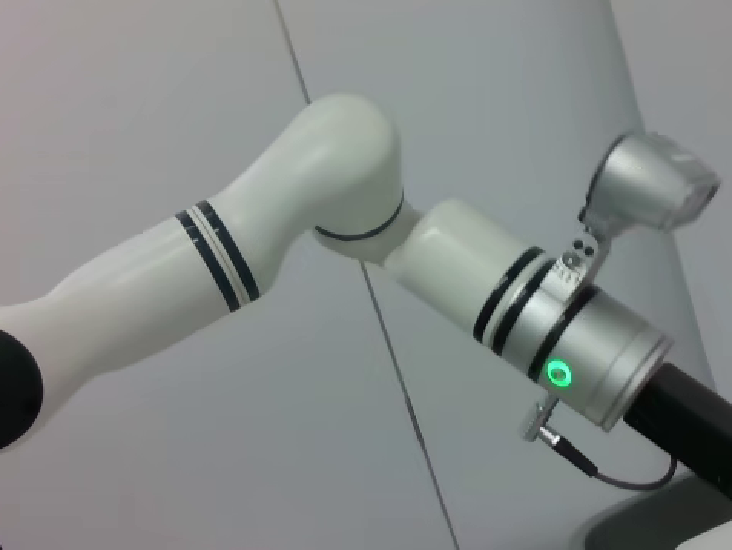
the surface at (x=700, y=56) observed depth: 76.5 centimetres
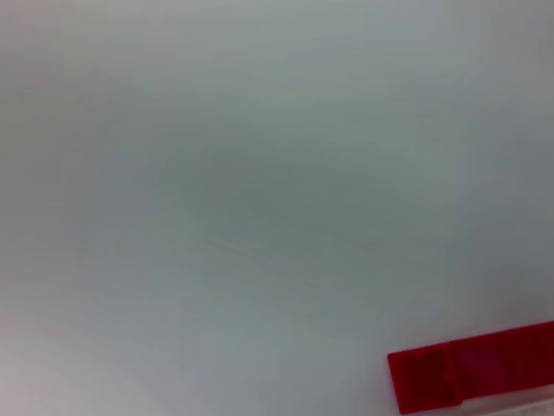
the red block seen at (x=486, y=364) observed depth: 18.6 centimetres
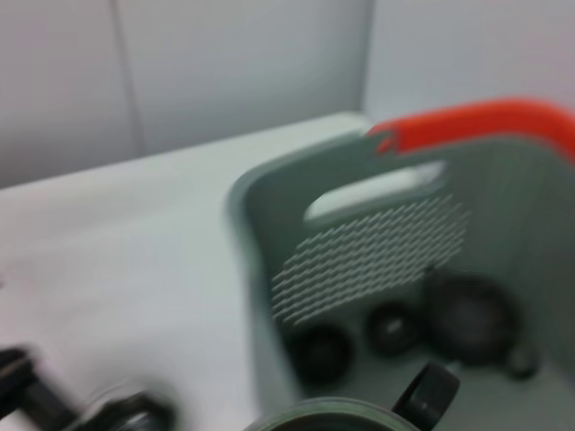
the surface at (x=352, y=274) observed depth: 47.9 centimetres
